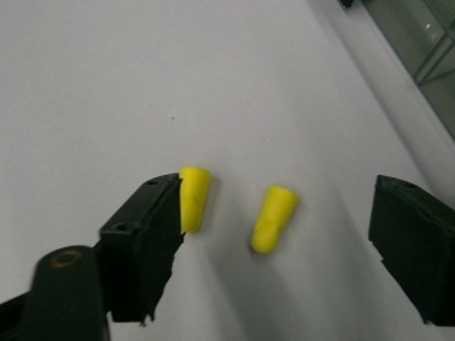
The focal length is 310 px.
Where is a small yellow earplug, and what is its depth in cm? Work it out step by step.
Pixel: (280, 202)
Edges: (261, 253), (285, 187)
Size in pixels = sqrt((285 - 261)**2 + (253 - 187)**2) = 70 px
Physical size ~ 2.5 cm
Depth = focal length * physical size / size in pixels = 310 * 2.5 / 70 = 11.1 cm
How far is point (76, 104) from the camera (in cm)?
14.6
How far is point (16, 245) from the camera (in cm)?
12.9
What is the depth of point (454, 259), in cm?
6.2
